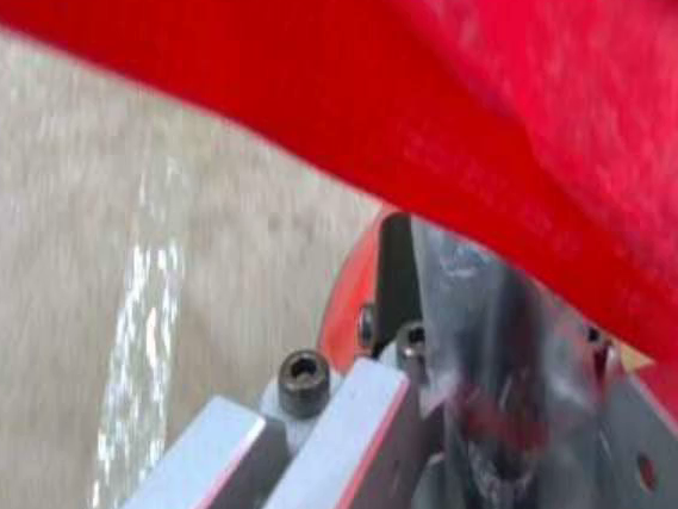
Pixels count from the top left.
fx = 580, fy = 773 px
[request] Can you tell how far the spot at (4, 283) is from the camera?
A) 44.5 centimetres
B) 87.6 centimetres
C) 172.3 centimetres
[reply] A
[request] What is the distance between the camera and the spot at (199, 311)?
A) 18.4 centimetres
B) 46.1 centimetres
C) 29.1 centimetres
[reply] B
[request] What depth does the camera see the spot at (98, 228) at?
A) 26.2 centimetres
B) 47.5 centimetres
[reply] B
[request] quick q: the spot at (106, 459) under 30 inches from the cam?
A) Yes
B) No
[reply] A
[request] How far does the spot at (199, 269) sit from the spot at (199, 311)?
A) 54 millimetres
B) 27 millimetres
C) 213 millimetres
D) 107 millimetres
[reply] B
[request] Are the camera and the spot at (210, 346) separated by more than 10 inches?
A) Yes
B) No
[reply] A
